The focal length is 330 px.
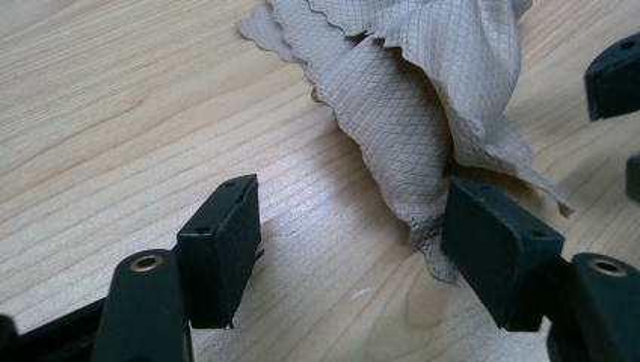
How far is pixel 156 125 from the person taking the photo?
130 millimetres

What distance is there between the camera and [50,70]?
5.73 inches

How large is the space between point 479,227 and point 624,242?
7.1 centimetres

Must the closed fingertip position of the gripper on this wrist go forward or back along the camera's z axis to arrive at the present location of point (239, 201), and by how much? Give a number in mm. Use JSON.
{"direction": "back", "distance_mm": 33}

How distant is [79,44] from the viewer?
0.15m

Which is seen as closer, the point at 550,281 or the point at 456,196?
the point at 550,281

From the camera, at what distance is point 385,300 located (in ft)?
0.31

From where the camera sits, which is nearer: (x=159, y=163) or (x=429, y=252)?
(x=429, y=252)

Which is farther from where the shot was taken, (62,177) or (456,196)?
(62,177)

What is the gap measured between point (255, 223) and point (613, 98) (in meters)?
0.11

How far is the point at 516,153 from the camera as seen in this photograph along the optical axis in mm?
102

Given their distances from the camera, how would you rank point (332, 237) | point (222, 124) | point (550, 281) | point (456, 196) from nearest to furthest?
point (550, 281)
point (456, 196)
point (332, 237)
point (222, 124)

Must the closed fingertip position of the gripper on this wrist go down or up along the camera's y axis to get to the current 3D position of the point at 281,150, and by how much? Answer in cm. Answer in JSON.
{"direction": "up", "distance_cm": 1.8}

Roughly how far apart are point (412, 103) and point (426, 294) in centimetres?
5.6

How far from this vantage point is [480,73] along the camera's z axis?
0.291 feet

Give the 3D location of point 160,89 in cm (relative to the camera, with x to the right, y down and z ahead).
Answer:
(-6.8, -3.9, 14.0)

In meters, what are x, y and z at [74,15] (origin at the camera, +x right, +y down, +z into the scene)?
(-0.125, -0.085, 0.166)

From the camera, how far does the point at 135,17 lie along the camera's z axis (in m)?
0.17

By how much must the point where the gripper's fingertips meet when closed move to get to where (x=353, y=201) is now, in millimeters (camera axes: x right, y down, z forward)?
(1, 1, 1)

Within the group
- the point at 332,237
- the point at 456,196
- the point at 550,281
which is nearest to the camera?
the point at 550,281

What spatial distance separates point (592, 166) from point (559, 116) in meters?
0.02

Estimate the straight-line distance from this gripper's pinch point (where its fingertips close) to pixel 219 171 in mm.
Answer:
48

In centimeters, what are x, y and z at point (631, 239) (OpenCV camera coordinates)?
(10.2, 1.9, 10.6)

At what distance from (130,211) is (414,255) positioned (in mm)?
95

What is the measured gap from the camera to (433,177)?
0.303ft

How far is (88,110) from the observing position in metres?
0.13
